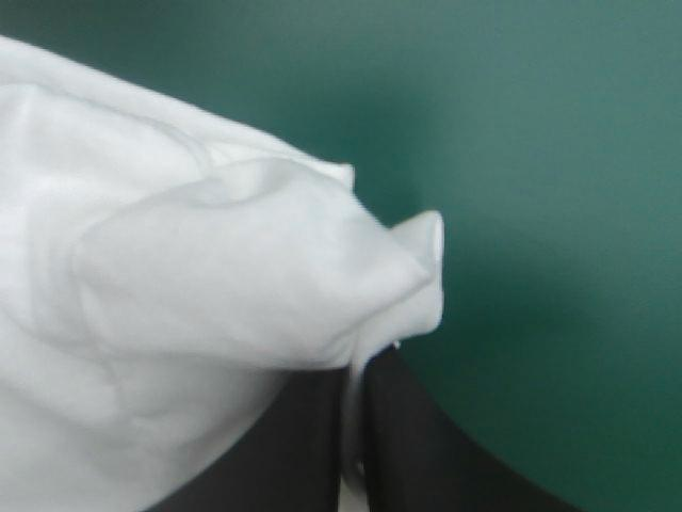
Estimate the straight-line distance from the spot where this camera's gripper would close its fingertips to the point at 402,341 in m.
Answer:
0.015

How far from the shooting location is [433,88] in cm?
11.2

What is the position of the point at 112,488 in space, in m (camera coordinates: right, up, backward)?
(-0.055, -0.061, -0.127)

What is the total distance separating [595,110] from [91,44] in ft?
0.351

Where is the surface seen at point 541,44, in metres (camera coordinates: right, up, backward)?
(0.041, 0.038, -0.109)

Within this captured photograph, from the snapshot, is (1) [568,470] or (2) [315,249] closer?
(2) [315,249]

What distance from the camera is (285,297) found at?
0.101 meters

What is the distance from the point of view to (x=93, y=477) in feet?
0.414

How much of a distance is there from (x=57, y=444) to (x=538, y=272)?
0.117 meters

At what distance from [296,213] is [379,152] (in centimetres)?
2.5

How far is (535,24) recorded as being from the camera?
108 mm

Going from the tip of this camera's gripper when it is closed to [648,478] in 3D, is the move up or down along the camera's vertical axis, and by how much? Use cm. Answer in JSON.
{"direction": "down", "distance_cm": 2.9}

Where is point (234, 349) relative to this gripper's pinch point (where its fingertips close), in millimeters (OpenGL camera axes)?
(-23, 8, 15)

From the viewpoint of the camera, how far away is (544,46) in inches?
4.29

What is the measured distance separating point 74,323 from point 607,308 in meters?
0.117

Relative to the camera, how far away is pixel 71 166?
107 mm

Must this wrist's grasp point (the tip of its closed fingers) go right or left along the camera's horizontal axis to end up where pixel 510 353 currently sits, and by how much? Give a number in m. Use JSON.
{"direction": "right", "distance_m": 0.039}

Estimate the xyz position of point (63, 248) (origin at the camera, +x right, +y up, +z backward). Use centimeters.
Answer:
(-5.6, -0.3, -10.8)

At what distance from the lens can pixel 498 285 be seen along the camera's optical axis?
4.77 inches

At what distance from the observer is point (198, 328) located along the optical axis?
106 mm

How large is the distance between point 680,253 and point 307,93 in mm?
90

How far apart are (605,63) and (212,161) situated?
84 mm

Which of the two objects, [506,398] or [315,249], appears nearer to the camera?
[315,249]

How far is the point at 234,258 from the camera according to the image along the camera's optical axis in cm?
10.3
